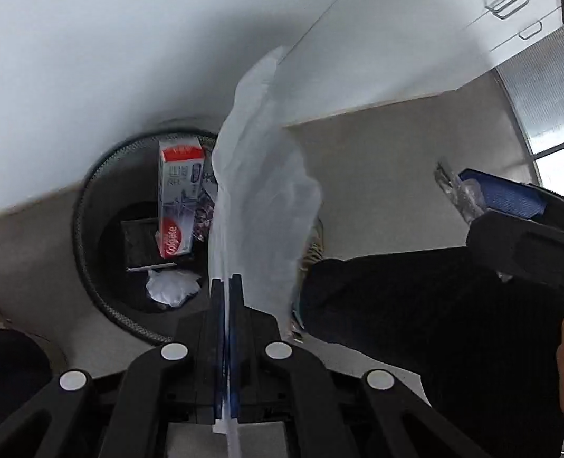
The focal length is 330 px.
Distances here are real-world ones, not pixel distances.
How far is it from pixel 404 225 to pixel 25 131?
961 mm

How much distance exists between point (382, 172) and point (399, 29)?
562 millimetres

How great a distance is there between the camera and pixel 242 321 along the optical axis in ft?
0.318

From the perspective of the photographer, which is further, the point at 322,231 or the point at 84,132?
the point at 322,231

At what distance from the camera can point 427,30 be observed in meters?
0.440

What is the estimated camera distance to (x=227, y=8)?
21.6cm

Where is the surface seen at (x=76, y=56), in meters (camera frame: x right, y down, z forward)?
(-0.146, -0.126, 0.178)

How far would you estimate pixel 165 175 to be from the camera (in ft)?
1.128

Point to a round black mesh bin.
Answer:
(85,223)

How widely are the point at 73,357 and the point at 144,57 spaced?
0.495m

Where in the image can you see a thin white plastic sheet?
(259, 181)

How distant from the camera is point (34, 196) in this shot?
15.67 inches

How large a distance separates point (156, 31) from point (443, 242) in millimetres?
1116

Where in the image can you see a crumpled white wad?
[172, 287]

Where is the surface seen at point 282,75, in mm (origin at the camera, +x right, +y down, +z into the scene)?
(6, -212, 418)

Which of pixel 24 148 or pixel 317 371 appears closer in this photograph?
pixel 317 371

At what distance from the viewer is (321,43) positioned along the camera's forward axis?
36.0 centimetres

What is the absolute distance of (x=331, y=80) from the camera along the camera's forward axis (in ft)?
1.759

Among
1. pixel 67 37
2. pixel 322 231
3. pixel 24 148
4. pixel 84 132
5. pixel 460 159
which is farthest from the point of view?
pixel 460 159

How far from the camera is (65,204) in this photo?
47.4cm
